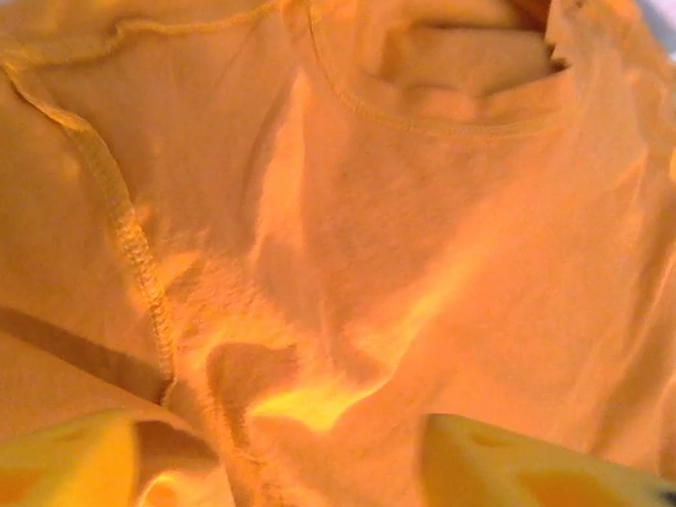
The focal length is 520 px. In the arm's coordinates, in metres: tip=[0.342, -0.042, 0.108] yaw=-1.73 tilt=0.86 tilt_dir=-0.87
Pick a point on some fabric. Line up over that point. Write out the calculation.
Fabric: pixel (279, 195)
Going straight down, the gripper lands at: (126, 397)
Offset right in the picture ≈ 0.058 m
Offset up in the picture ≈ 0.071 m
Picture right, in the arm's axes = (cos(yaw), sin(yaw)) = (cos(-1.73), sin(-1.73)) = (-0.159, -0.987)
Picture up, in the arm's axes = (-sin(yaw), cos(yaw)) = (0.987, -0.159)
Move = offset right × picture right + offset up × picture up = 0.058 × (-0.159, -0.987) + 0.071 × (0.987, -0.159) = (0.061, -0.069) m
Goal = tip + move = (0.342, -0.042) + (0.061, -0.069) = (0.403, -0.111) m
Distance to move = √(0.061² + (-0.069)²) = 0.092 m
Already lined up (within 0.02 m)? 0.092 ≥ 0.02, so no
